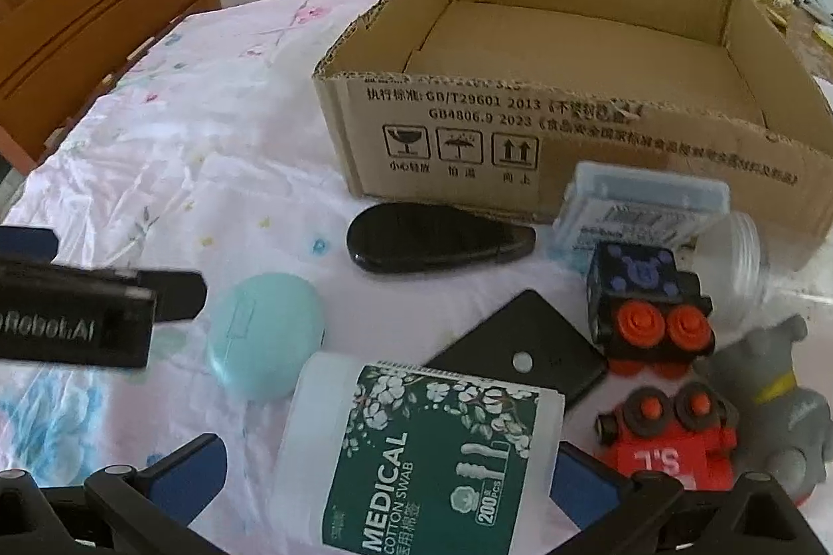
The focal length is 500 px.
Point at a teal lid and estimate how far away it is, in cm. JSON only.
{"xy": [265, 337], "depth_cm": 19.7}
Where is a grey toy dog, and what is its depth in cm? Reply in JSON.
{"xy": [789, 410], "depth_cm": 12.9}
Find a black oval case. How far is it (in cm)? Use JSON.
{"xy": [437, 247], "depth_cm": 21.9}
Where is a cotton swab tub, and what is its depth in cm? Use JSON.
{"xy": [424, 463], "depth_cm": 11.7}
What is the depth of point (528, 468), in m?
0.115
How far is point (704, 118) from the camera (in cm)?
14.8
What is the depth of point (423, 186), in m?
0.233
